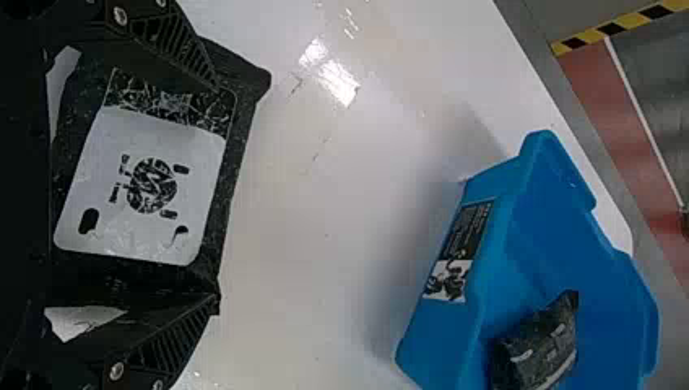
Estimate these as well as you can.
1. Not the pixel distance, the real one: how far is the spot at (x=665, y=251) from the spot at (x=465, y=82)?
Approx. 425.6 centimetres
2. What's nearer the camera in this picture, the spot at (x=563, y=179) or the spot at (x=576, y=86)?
The spot at (x=563, y=179)
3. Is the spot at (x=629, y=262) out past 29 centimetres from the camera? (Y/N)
Y
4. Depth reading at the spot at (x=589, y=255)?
Approx. 36.7 centimetres
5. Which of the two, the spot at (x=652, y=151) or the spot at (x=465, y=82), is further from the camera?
The spot at (x=652, y=151)
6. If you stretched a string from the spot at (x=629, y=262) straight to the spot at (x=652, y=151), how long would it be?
Approx. 397.2 centimetres
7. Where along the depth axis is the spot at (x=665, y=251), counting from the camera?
Approx. 333.6 centimetres
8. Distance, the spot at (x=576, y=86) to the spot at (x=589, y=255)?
Approx. 253.6 centimetres
